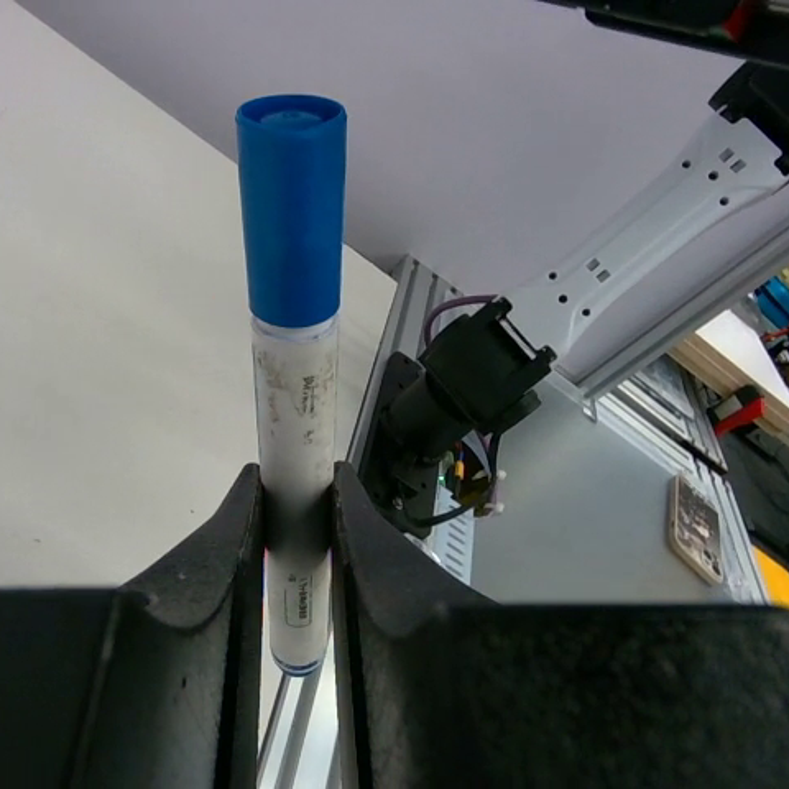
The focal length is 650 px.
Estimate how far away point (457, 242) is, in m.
0.775
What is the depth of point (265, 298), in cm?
9.8
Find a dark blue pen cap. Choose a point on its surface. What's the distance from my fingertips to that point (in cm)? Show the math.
Where the fingertips would meet: pixel (296, 478), depth: about 14.9 cm
Dark blue pen cap: pixel (291, 135), depth: about 8.1 cm
Forward = object depth - fingertip depth = 8.1 - 14.9 = -6.8 cm
Right of the fingertips: about 0.0 cm
Down from the fingertips: about -5.2 cm
Total distance = sqrt(forward^2 + right^2 + down^2) = sqrt((-6.8)^2 + 0.0^2 + (-5.2)^2) = 8.6 cm
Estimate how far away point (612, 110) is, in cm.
65.0
